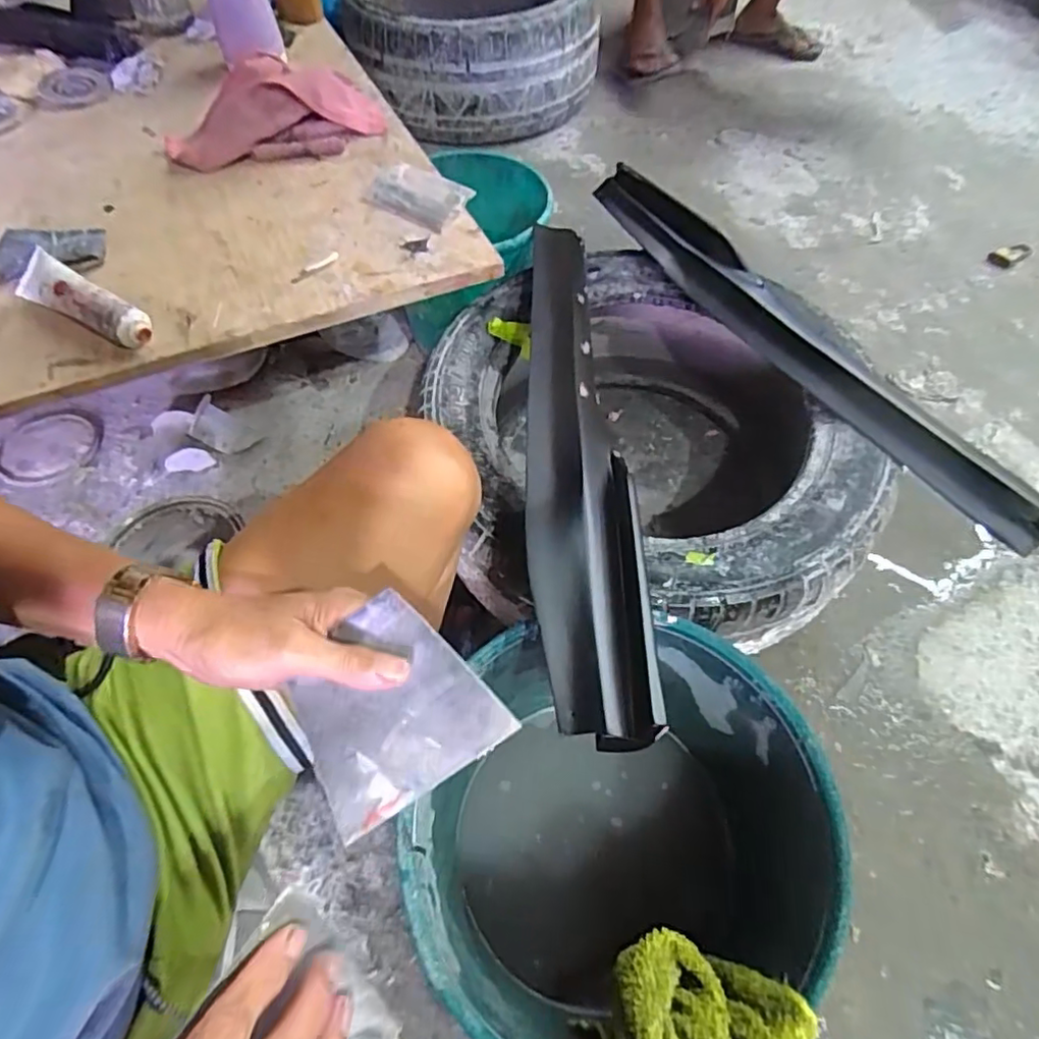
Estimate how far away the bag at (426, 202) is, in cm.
70.5
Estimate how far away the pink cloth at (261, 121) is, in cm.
74.1
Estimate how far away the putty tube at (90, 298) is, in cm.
58.7
